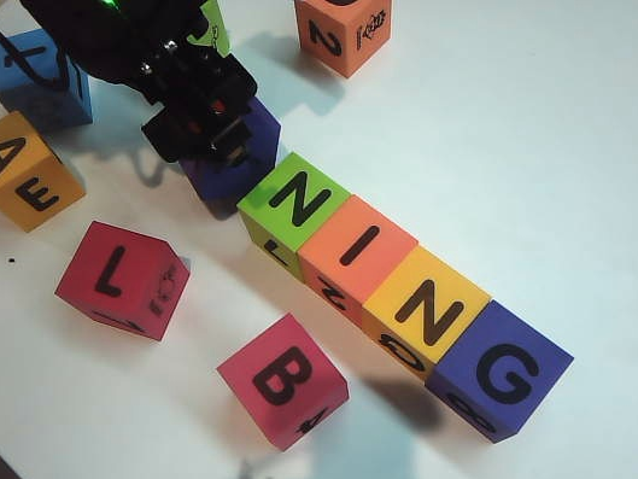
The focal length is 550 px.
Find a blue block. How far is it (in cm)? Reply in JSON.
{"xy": [51, 111], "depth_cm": 41.0}
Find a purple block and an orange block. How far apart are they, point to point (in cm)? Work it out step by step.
Purple block: pixel (501, 368), depth ≈ 28.3 cm
Orange block: pixel (340, 30), depth ≈ 38.4 cm
Offset across the image ≈ 23.4 cm
Depth offset = 38.4 - 28.3 = 10.1 cm
Distance = √(offset across the image² + depth offset²) = √(23.4² + 10.1²) = 25.5 cm
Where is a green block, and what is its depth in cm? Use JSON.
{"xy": [286, 208], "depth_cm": 32.8}
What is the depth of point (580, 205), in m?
0.37
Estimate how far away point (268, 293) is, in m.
0.36
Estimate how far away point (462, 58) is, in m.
0.42
